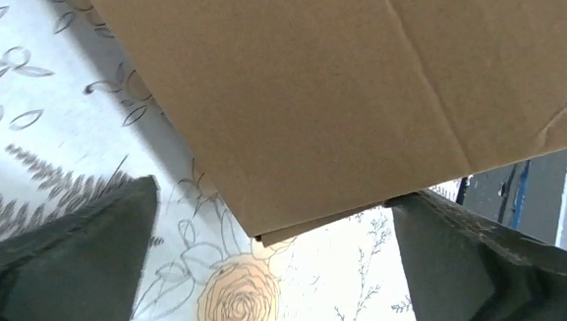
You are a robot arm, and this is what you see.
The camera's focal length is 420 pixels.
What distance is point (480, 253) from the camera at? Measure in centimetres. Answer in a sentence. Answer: The camera is separated from point (480, 253) by 8.7 centimetres.
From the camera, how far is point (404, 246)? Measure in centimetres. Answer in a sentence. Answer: Along the camera's viewing axis, point (404, 246) is 14.0 centimetres out.
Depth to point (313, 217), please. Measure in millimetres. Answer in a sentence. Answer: The depth of point (313, 217) is 141 millimetres.
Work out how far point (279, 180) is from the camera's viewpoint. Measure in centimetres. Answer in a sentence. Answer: The z-distance from the camera to point (279, 180) is 13.7 centimetres.
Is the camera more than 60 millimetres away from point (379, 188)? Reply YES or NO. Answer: YES
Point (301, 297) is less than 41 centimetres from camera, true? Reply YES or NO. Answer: YES
